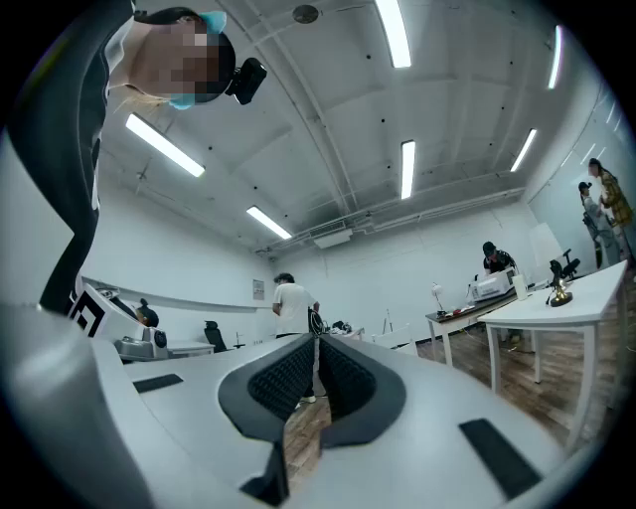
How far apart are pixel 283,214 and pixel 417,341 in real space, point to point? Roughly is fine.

About 4.2 m.

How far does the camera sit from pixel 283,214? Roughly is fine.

About 3.4 m.

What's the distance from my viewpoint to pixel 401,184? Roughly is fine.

About 2.2 m.

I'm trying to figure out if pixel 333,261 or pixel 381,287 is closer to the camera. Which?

Pixel 381,287.

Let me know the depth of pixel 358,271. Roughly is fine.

About 3.7 m.

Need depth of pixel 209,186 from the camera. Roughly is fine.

About 2.2 m.

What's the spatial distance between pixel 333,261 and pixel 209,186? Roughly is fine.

About 3.3 m.

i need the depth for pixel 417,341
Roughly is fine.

About 2.7 m.

